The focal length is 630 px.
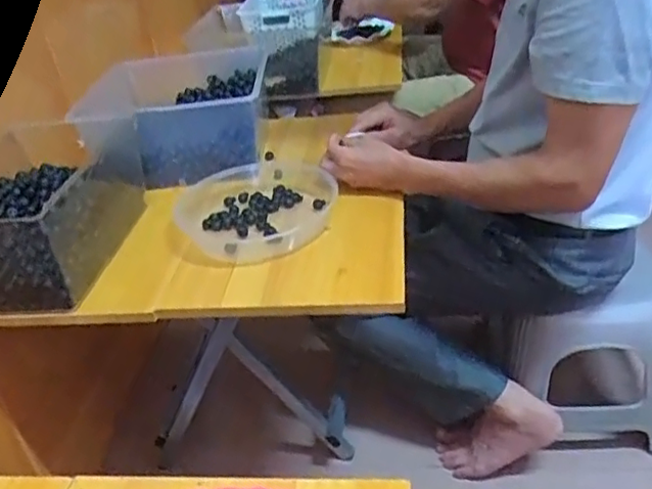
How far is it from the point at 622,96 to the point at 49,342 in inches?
39.35

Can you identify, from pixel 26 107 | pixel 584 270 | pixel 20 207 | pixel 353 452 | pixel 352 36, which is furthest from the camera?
pixel 352 36

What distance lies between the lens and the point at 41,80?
3.415 ft

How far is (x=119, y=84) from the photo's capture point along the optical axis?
105.6cm

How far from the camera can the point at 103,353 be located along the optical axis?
117.9 centimetres

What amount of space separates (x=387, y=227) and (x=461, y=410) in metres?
0.375

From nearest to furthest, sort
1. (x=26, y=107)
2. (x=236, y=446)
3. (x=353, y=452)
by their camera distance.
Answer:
(x=26, y=107)
(x=353, y=452)
(x=236, y=446)

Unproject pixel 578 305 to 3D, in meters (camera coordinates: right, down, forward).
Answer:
(0.395, 0.095, 0.976)

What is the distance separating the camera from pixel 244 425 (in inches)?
52.66

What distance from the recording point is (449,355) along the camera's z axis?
103.3cm

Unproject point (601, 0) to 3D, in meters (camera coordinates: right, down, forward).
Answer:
(0.292, -0.258, 0.663)

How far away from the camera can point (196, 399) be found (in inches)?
50.23

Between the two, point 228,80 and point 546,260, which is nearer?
point 546,260

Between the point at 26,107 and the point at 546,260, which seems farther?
the point at 26,107

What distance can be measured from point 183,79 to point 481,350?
758mm

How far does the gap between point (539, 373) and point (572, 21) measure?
1.910 ft

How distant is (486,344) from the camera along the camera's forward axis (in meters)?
1.044

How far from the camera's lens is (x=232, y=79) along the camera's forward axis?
1.181 m

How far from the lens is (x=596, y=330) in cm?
98.4

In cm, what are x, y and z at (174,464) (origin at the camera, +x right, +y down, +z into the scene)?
(-30.9, 44.8, 127.3)

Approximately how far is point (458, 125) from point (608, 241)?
0.314 m

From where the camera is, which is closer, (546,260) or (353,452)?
(546,260)

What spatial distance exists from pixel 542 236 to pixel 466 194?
126mm
